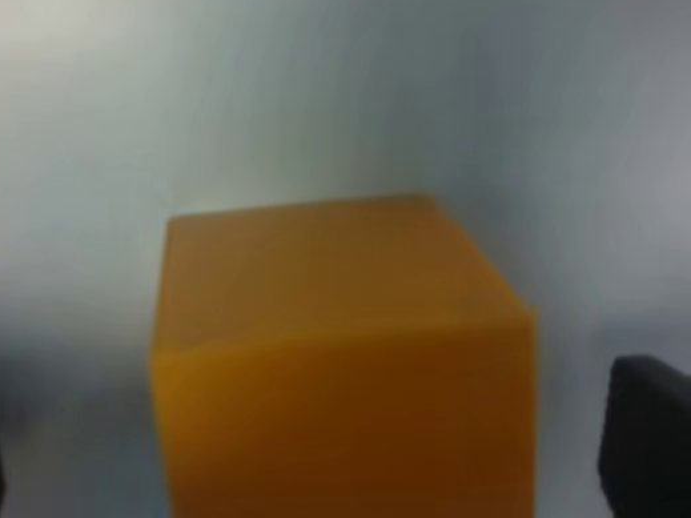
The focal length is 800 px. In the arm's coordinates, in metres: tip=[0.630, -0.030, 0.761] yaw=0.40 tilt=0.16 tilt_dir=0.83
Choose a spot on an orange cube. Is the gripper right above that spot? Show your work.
Orange cube: at (342, 348)
Spot straight below the gripper: (293, 409)
Error right in the picture ~ 0.002 m
Error up in the picture ~ 0.021 m
Picture right, in the arm's axes = (cos(yaw), sin(yaw)) = (cos(0.40), sin(0.40)) = (0.921, 0.389)
Picture up, in the arm's axes = (-sin(yaw), cos(yaw)) = (-0.389, 0.921)
Move = error right * picture right + error up * picture up = 0.002 * (0.921, 0.389) + 0.021 * (-0.389, 0.921) = (-0.006, 0.020) m
Goal = tip + move = (0.630, -0.030) + (-0.006, 0.020) = (0.624, -0.010) m
Distance to move = sqrt((-0.006)**2 + 0.020**2) = 0.021 m
Lined up (within 0.02 m)? 0.021 >= 0.02, so no
